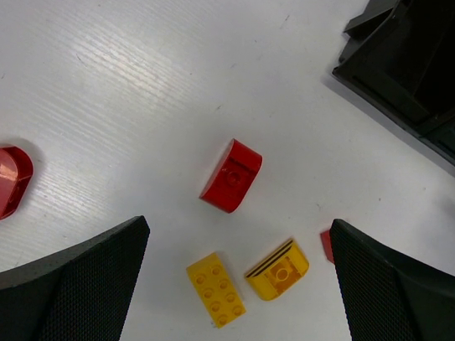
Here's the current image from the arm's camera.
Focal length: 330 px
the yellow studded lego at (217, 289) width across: 3.1 centimetres
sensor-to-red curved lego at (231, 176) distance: 29.1 centimetres
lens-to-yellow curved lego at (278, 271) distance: 31.7 centimetres
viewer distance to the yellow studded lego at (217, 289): 30.2 centimetres
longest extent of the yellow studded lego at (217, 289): 6.6 centimetres
